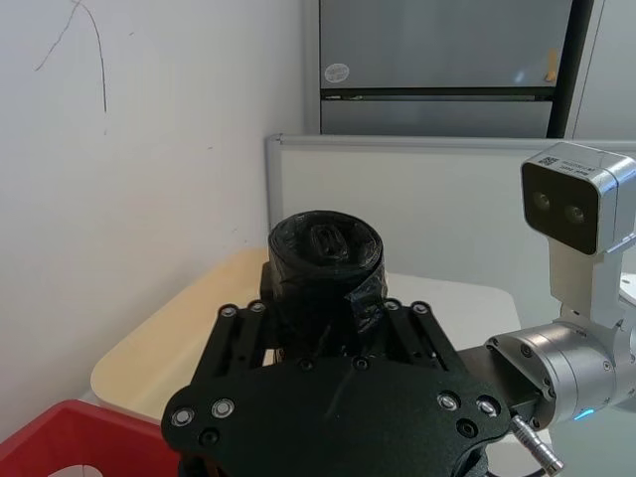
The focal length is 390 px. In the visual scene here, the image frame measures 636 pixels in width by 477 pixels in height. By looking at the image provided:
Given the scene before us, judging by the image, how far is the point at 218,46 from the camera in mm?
653

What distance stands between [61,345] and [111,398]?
0.08m

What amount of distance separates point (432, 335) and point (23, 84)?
0.40 metres

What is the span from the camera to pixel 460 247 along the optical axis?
2.844 ft

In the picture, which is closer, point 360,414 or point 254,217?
point 360,414

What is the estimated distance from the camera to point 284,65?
976mm

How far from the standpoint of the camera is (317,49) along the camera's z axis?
3.732ft

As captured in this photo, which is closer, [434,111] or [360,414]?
[360,414]

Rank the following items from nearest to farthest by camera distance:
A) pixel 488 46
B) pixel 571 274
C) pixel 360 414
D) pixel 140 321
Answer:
pixel 360 414 < pixel 571 274 < pixel 140 321 < pixel 488 46

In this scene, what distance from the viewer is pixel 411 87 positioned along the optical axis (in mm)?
1141

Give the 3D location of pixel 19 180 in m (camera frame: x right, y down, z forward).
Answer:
(-0.269, -0.054, 0.350)

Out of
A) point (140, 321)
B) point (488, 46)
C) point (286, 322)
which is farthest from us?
point (488, 46)

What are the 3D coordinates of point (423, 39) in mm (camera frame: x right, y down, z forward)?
(303, -567, 1099)

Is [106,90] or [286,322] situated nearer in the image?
[286,322]

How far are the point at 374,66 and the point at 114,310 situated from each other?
988 mm

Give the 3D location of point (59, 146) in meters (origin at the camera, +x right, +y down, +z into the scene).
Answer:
(-0.257, -0.093, 0.386)

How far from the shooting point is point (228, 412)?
11.0 cm

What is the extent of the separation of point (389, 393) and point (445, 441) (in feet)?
0.07

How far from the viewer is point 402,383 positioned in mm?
119

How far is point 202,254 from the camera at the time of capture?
68.6 centimetres

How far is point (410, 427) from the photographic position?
10.6 centimetres

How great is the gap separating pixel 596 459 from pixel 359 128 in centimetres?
107.4

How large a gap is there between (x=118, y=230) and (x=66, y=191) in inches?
3.62
